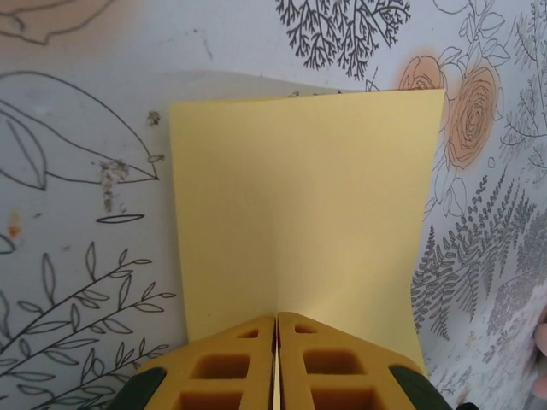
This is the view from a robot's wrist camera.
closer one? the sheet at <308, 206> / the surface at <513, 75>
the sheet at <308, 206>
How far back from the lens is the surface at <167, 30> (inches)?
2.2 in
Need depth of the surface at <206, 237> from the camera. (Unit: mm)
72 mm
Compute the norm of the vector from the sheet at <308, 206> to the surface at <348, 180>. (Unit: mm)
15 mm
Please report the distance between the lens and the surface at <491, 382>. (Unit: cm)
30.4 cm
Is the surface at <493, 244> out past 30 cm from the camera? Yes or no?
no
